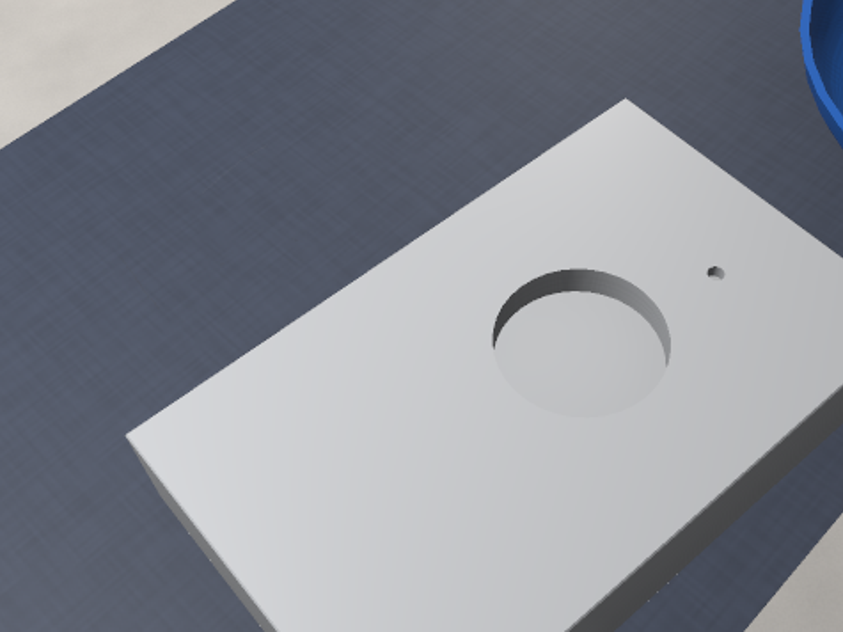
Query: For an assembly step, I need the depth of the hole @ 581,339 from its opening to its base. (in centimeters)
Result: 1
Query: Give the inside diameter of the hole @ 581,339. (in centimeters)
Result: 5
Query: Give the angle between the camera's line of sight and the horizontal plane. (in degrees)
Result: 55
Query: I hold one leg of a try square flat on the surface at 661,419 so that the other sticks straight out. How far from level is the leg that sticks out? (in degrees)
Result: 90
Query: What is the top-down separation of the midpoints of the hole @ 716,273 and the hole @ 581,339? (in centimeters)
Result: 5
